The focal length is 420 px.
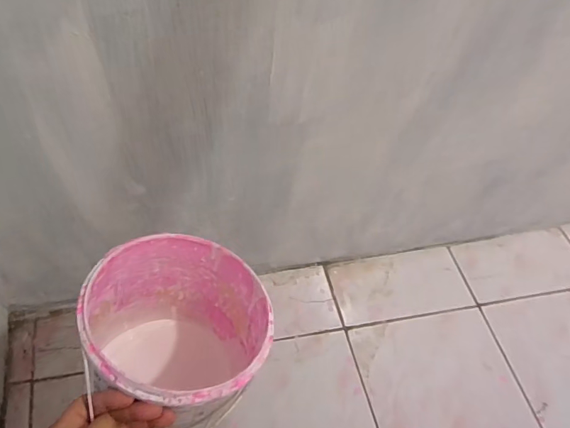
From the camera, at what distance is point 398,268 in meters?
0.968

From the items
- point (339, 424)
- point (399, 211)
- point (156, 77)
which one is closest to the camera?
point (156, 77)

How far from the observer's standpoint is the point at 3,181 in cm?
48.9

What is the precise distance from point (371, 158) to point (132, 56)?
0.390 meters

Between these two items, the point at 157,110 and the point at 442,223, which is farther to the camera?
the point at 442,223

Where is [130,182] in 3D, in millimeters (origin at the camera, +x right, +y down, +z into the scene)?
(-209, -43, 551)

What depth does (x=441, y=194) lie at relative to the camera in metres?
0.823

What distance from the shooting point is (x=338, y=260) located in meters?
0.954

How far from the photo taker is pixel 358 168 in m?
0.687

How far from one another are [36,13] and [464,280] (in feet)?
3.031

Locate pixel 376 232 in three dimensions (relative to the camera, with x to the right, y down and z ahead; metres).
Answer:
(0.180, 0.039, 0.878)

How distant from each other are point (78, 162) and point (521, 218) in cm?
94.1

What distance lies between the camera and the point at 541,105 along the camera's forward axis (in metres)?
0.688

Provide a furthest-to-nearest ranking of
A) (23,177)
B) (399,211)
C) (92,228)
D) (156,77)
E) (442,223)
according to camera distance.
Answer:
(442,223), (399,211), (92,228), (23,177), (156,77)

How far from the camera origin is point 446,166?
75.8 cm

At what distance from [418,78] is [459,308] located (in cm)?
56.2

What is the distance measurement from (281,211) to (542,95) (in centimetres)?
41.2

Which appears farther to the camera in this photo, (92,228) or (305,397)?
(305,397)

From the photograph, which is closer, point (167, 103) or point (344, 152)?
point (167, 103)

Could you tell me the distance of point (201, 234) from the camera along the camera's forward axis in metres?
0.700

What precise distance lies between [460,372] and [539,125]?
0.456 metres

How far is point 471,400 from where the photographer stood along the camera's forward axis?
81.2cm

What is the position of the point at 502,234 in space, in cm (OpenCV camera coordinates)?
(49.4, 5.2, 104.5)
